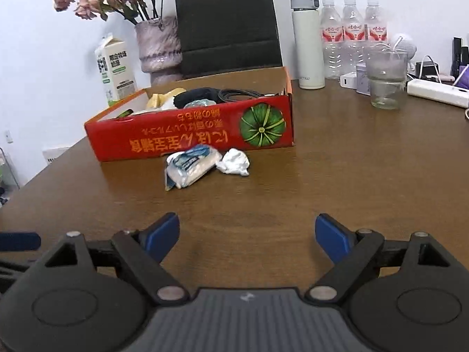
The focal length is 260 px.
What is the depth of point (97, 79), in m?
0.827
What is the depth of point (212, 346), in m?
0.039
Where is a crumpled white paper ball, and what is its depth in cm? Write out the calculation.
Position in the image: (234, 162)
Edge pixels: (220, 159), (249, 163)
Span in pixels = √((249 - 220)² + (163 - 159)²) = 29 px
Real span ≈ 3.5 cm
Depth = focal length · real span / span in pixels = 260 · 3.5 / 29 = 31.4 cm
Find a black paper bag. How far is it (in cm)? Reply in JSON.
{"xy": [228, 26], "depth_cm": 58.5}
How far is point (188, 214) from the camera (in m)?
0.245
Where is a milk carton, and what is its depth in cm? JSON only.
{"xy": [117, 72], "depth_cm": 59.3}
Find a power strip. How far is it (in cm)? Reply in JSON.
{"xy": [439, 92], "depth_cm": 41.6}
